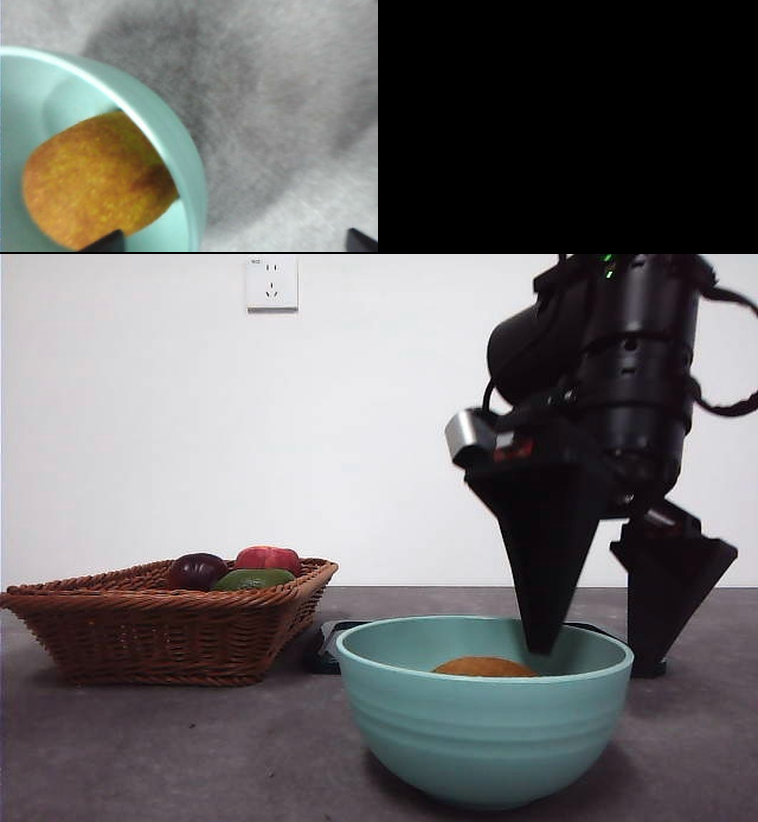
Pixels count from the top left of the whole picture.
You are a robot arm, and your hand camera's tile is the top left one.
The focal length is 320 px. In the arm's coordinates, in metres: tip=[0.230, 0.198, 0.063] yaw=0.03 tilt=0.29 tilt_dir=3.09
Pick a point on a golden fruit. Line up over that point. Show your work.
Golden fruit: pixel (96, 180)
Where the gripper would land: (259, 195)
Offset right in the image ≈ -0.054 m
Offset up in the image ≈ 0.020 m
Image right, in the arm's axes = (cos(yaw), sin(yaw)) = (cos(0.03), sin(0.03)) = (1.000, 0.030)
Image up, in the arm's axes = (-sin(yaw), cos(yaw)) = (-0.030, 1.000)
Move = offset right * image right + offset up * image up = -0.054 * (1.000, 0.030) + 0.020 * (-0.030, 1.000) = (-0.055, 0.018) m
Target = tip + move = (0.230, 0.198) + (-0.055, 0.018) = (0.175, 0.216) m
Length of the move = sqrt((-0.055)^2 + 0.018^2) = 0.058 m
Already lined up (within 0.02 m)? 0.058 >= 0.02, so no
